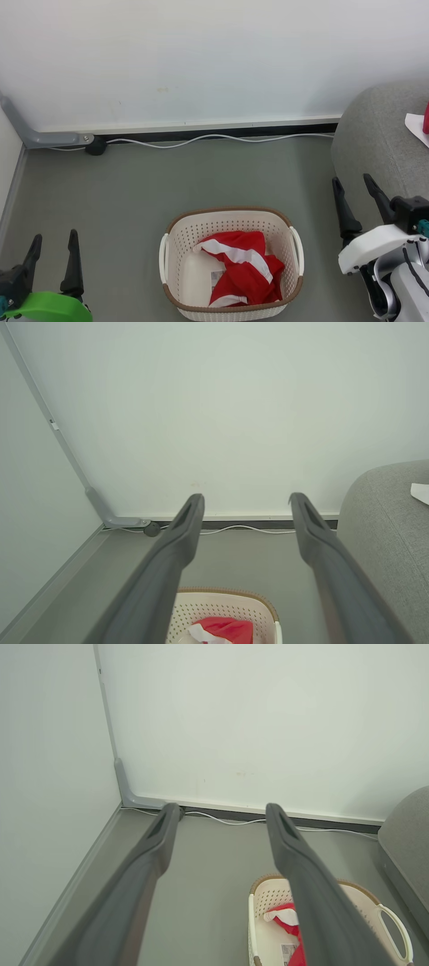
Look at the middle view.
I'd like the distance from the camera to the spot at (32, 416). Roughly 66.4 cm.
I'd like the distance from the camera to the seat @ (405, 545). Roughly 25.6 cm.
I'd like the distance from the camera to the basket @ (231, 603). Roughly 45.0 cm.
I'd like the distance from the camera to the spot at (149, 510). Roughly 84.7 cm.
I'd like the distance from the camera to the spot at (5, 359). Roughly 60.0 cm.
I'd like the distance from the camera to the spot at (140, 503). Roughly 83.9 cm.
